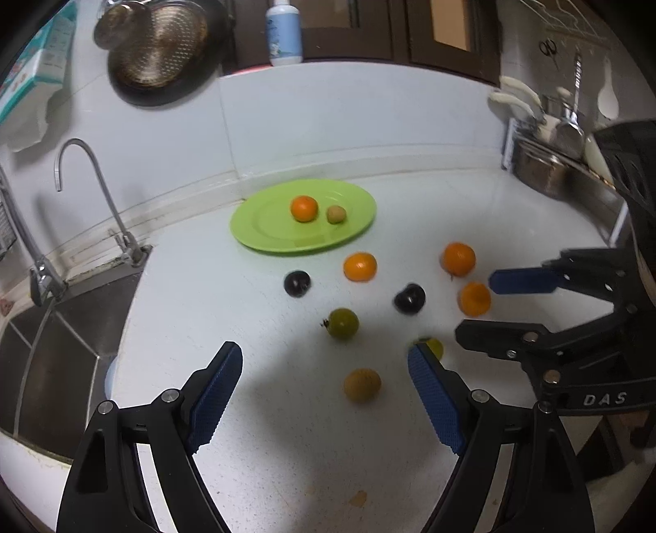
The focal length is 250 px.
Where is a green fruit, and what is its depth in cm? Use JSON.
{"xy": [343, 323], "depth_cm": 20.9}
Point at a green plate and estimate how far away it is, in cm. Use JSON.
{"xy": [262, 229], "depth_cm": 35.9}
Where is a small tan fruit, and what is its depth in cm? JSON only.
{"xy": [336, 213], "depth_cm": 34.2}
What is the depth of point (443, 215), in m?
0.370
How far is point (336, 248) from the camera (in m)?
0.322
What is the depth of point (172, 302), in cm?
27.1
